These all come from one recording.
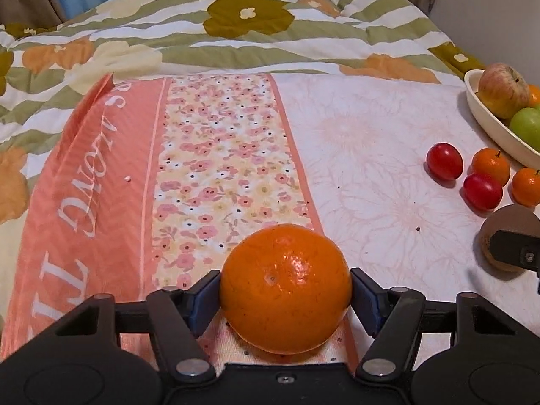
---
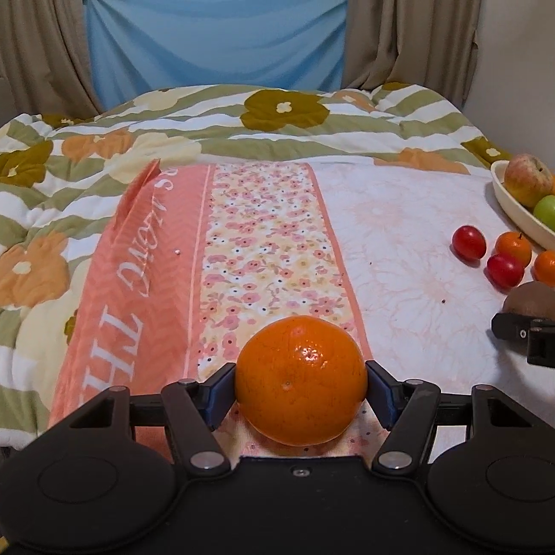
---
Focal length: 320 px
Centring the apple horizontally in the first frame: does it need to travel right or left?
Left.
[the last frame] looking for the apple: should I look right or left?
Right.
